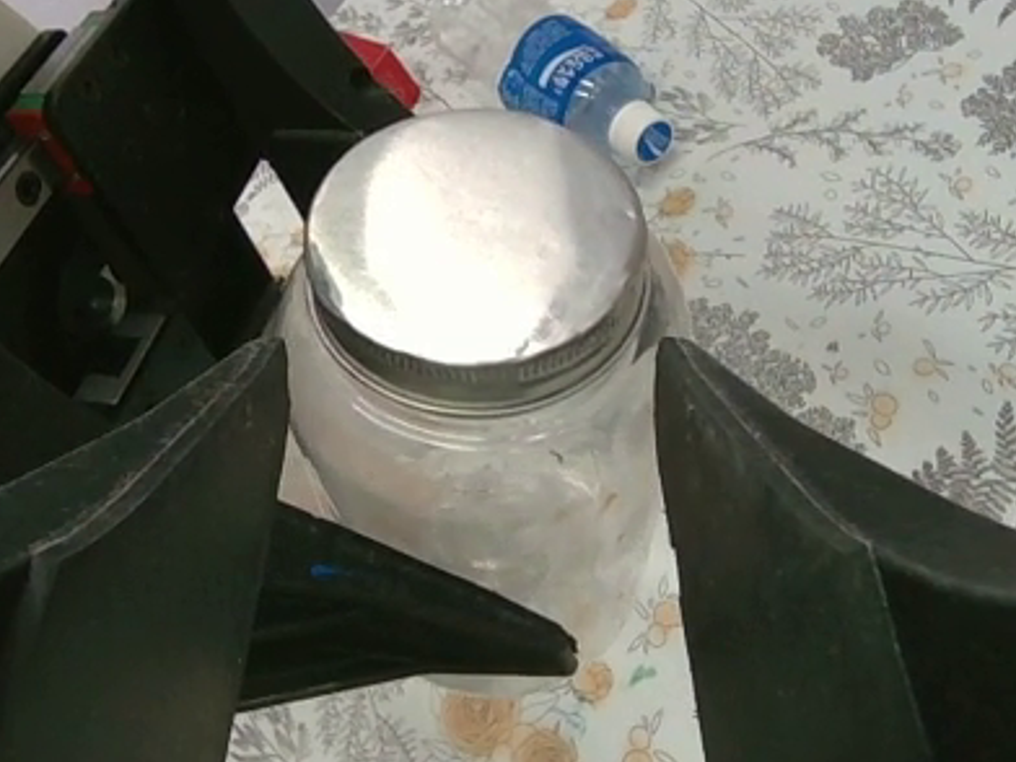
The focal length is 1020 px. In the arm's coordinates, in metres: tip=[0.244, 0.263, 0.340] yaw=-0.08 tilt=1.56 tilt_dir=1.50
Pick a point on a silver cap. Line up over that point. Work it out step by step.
Silver cap: pixel (473, 250)
Going straight down, the gripper lands at: (468, 365)
Gap right in the picture ≈ 0.004 m
Gap up in the picture ≈ 0.015 m
Picture right, in the arm's axes = (cos(yaw), sin(yaw)) = (cos(-0.08), sin(-0.08)) = (0.997, -0.080)
Picture up, in the arm's axes = (-sin(yaw), cos(yaw)) = (0.080, 0.997)
Move = gap right × picture right + gap up × picture up = 0.004 × (0.997, -0.080) + 0.015 × (0.080, 0.997) = (0.005, 0.015) m
Goal = tip + move = (0.244, 0.263) + (0.005, 0.015) = (0.249, 0.278) m
Distance to move = √(0.005² + 0.015²) = 0.016 m
Lined up to begin with (within 0.02 m)? 0.016 < 0.02, so yes
